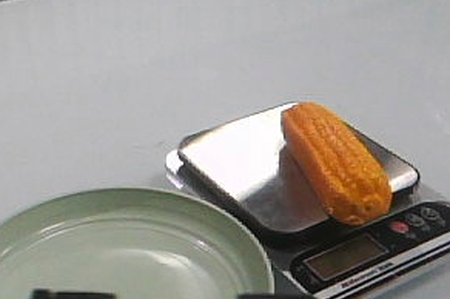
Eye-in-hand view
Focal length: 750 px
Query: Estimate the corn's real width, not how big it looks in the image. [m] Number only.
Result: 0.042
